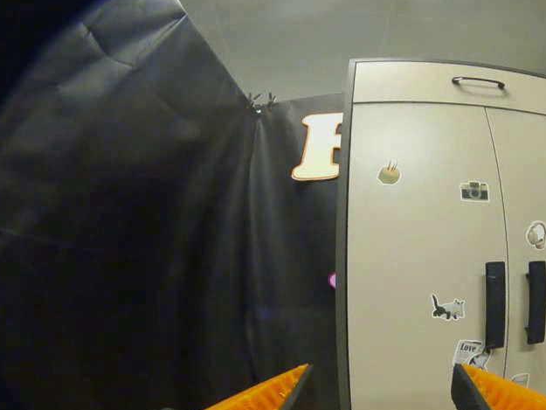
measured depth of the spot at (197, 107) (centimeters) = 69.8
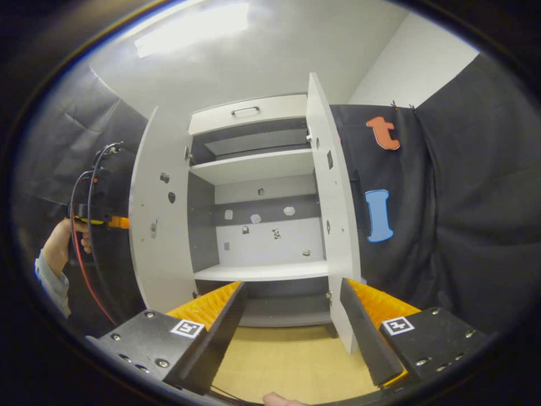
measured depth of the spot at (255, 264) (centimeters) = 84.4
